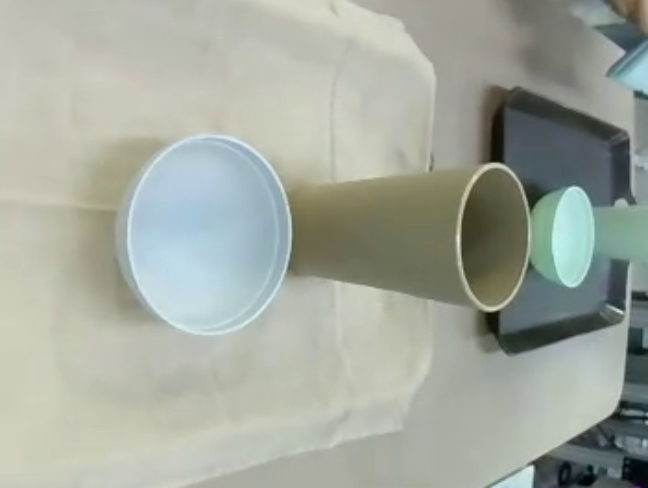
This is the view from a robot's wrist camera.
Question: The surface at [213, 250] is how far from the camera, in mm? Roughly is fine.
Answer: 416 millimeters

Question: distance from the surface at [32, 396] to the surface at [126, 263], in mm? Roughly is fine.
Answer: 95 millimeters

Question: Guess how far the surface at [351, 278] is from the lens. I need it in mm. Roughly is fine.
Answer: 435 millimeters

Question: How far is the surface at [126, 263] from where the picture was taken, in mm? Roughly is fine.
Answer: 357 millimeters

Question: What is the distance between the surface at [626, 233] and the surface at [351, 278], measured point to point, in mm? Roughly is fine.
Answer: 456 millimeters

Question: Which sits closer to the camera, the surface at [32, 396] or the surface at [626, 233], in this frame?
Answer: The surface at [32, 396]

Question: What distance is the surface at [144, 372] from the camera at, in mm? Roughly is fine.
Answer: 414 millimeters

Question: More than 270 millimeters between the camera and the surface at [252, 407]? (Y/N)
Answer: Y

